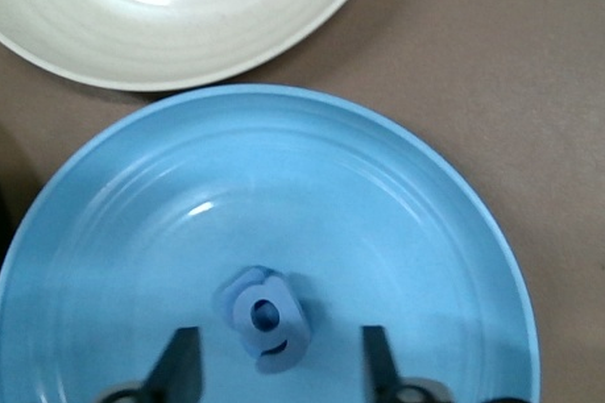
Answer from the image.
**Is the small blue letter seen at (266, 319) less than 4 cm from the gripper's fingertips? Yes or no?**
Yes.

